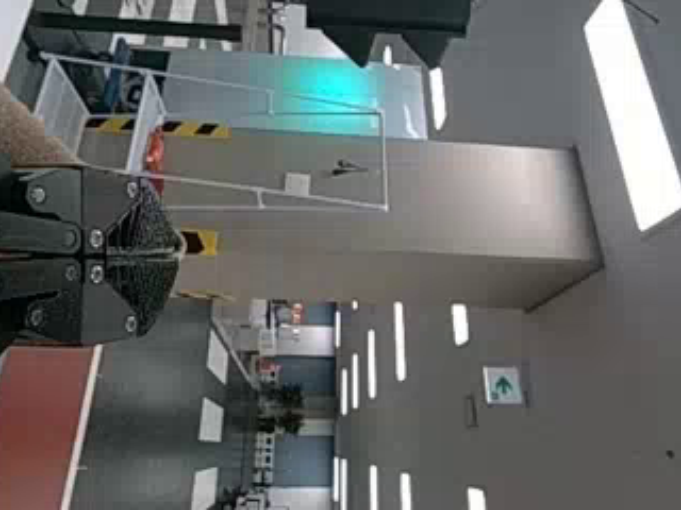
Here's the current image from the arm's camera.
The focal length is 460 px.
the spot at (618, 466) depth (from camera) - 2156mm
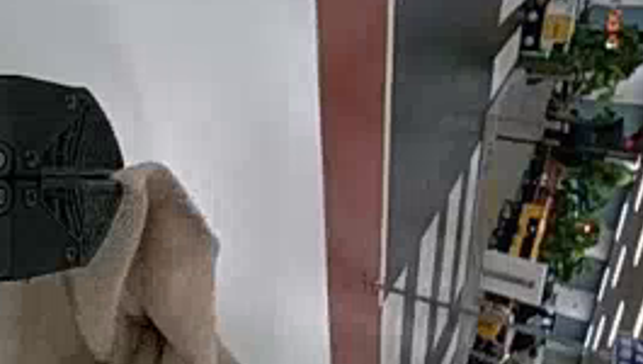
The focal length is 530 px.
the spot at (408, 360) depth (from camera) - 5162mm
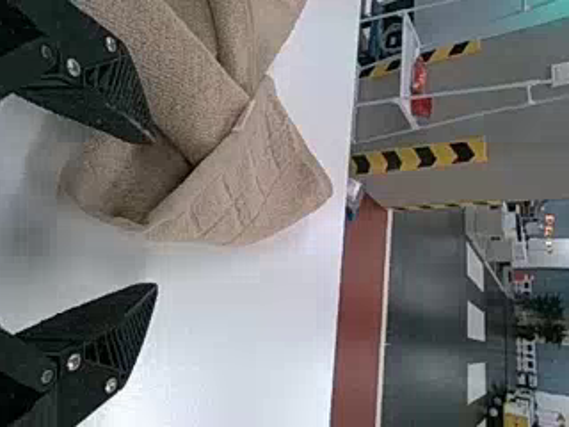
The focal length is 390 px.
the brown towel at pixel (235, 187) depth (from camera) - 272mm
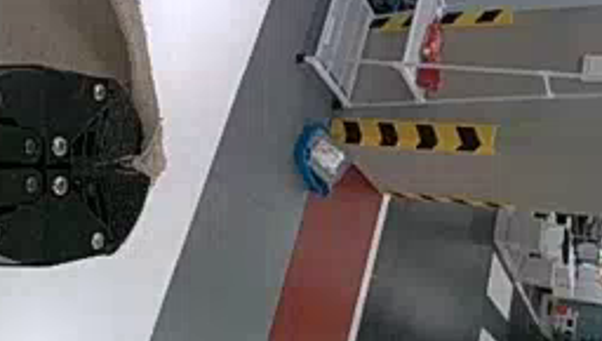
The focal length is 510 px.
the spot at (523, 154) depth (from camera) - 2123mm
